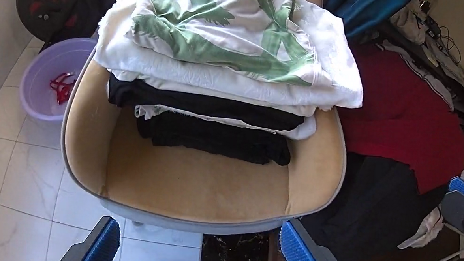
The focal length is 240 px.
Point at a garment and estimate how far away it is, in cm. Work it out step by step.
Location: (169, 130)
Edges: (137, 124), (288, 150)
Apparent size = sqrt((288 - 137)^2 + (150 - 124)^2) = 153 px
Actual size ≈ 36.0 cm
Distance from the camera = focal length * actual size / apparent size = 240 * 36.0 / 153 = 56.5 cm
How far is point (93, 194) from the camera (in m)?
0.494
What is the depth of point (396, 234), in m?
0.478
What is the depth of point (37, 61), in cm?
97.0
